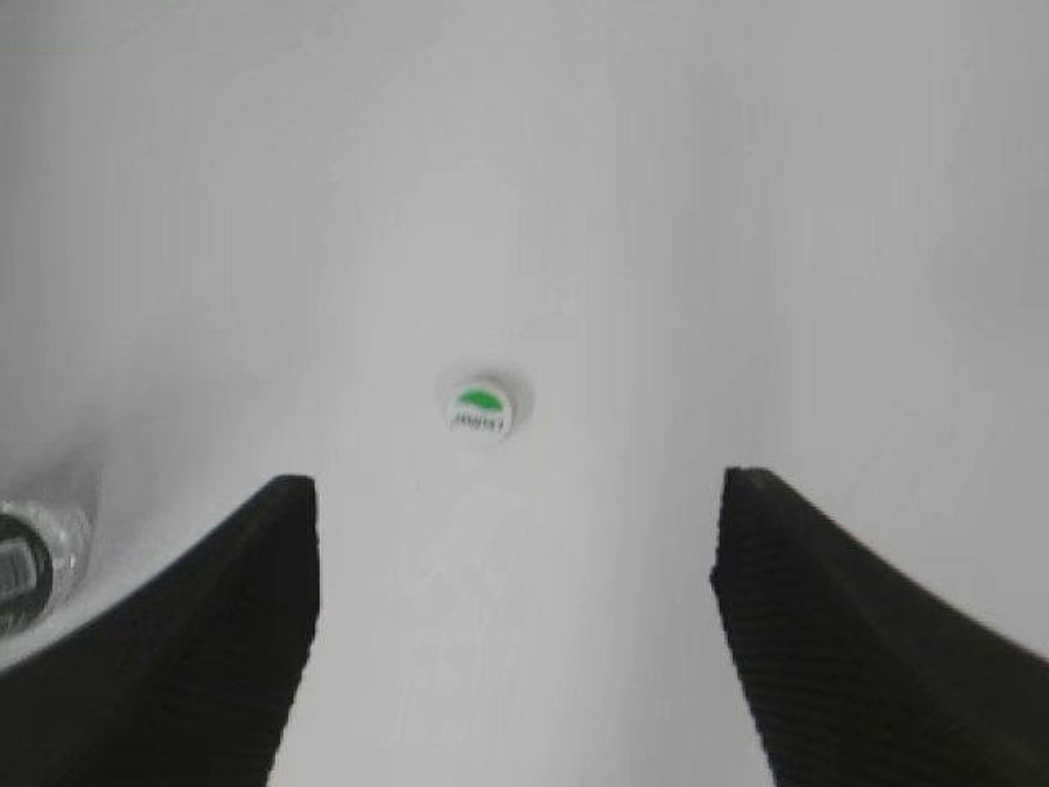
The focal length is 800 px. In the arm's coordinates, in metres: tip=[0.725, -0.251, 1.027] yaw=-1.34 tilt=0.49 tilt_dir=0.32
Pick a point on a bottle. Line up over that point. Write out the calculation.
Bottle: pixel (31, 556)
Going straight down, the gripper lands at: (538, 452)
Gap right in the picture ≈ -0.216 m
Gap up in the picture ≈ -0.041 m
Picture right, in the arm's axes = (cos(yaw), sin(yaw)) = (cos(-1.34), sin(-1.34)) = (0.229, -0.973)
Picture up, in the arm's axes = (-sin(yaw), cos(yaw)) = (0.973, 0.229)
Move = gap right × picture right + gap up × picture up = -0.216 × (0.229, -0.973) + (-0.041) × (0.973, 0.229) = (-0.089, 0.201) m
Goal = tip + move = (0.725, -0.251) + (-0.089, 0.201) = (0.636, -0.050) m
Distance to move = √((-0.089)² + 0.201²) = 0.220 m
Lined up before moving (within 0.02 m)? 0.220 ≥ 0.02, so no
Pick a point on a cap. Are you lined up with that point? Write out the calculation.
Cap: pixel (479, 405)
Going straight down, the gripper lands at: (538, 452)
Gap right in the picture ≈ -0.026 m
Gap up in the picture ≈ 0.021 m
Picture right, in the arm's axes = (cos(yaw), sin(yaw)) = (cos(-1.34), sin(-1.34)) = (0.229, -0.973)
Picture up, in the arm's axes = (-sin(yaw), cos(yaw)) = (0.973, 0.229)
Move = gap right × picture right + gap up × picture up = -0.026 × (0.229, -0.973) + 0.021 × (0.973, 0.229) = (0.014, 0.030) m
Goal = tip + move = (0.725, -0.251) + (0.014, 0.030) = (0.739, -0.221) m
Distance to move = √(0.014² + 0.030²) = 0.033 m
Lined up (within 0.02 m)? 0.033 ≥ 0.02, so no
